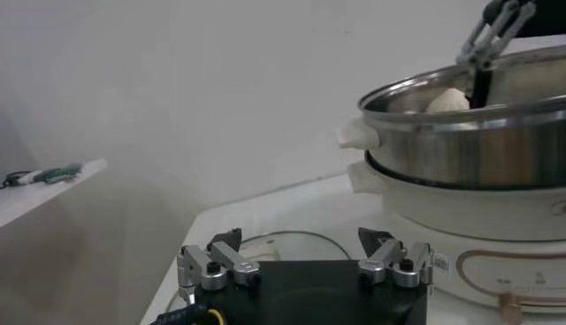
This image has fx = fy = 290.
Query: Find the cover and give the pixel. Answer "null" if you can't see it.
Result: (x=283, y=243)
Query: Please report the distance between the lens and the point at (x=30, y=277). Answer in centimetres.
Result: 76.9cm
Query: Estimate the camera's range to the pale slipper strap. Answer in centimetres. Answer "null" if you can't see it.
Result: null
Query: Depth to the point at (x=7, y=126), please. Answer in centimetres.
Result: 65.1cm
